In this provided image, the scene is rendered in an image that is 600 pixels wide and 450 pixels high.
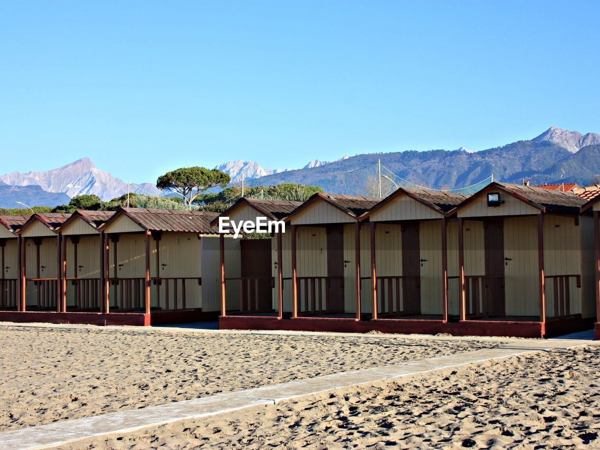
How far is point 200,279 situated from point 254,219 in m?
3.07

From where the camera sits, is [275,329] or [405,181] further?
[405,181]

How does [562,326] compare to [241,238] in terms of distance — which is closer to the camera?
[562,326]

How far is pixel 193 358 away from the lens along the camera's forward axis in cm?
1244

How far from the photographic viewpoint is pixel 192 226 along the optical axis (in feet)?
64.4

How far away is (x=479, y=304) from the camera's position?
15734mm

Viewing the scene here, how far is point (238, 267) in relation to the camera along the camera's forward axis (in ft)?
65.7

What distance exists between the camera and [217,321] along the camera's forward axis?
786 inches

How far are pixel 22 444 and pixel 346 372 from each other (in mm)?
4598

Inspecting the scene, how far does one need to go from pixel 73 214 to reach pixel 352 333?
26.5 feet

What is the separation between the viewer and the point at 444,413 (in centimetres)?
744

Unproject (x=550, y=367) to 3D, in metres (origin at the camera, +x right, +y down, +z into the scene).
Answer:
(3.09, 1.76, 10.18)

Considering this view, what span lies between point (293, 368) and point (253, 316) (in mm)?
6622

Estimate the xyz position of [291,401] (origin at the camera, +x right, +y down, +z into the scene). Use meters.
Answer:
(-0.09, 1.75, 8.20)

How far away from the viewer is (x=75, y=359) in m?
12.8

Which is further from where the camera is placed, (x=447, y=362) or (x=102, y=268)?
(x=102, y=268)

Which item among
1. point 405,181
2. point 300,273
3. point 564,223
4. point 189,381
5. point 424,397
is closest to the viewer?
point 424,397

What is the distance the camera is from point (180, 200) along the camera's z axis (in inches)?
1847

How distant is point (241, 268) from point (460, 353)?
29.5 feet

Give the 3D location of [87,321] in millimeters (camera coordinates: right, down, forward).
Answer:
(-5120, 2325, 19947)

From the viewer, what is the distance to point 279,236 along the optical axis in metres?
17.1

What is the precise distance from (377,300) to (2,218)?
1062 centimetres

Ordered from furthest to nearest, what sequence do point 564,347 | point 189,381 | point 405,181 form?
point 405,181 > point 564,347 > point 189,381
